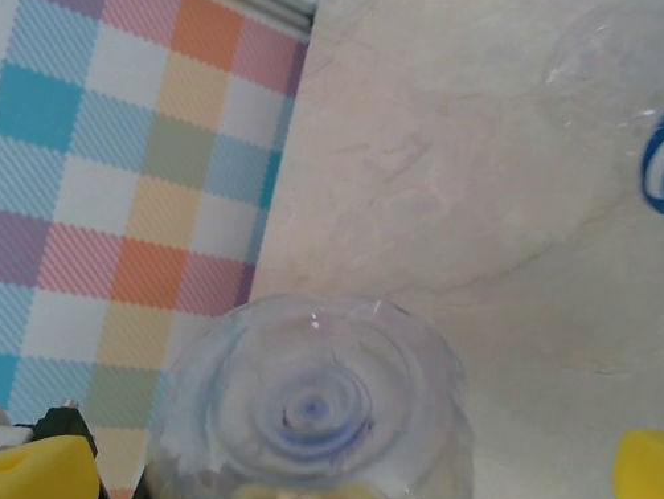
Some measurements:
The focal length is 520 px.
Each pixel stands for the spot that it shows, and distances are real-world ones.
<question>How far do you reckon pixel <442, 339> is from pixel <426, 117>? Roughly is fine.</question>
<answer>0.19 m</answer>
<question>Along the viewing direction, how far away is pixel <610, 373>? Roughly is fine.</question>
<answer>0.24 m</answer>
<question>In three-dimensional space, how far apart are pixel <630, 103> and pixel <610, 373>? Roughly is fine.</question>
<answer>0.14 m</answer>
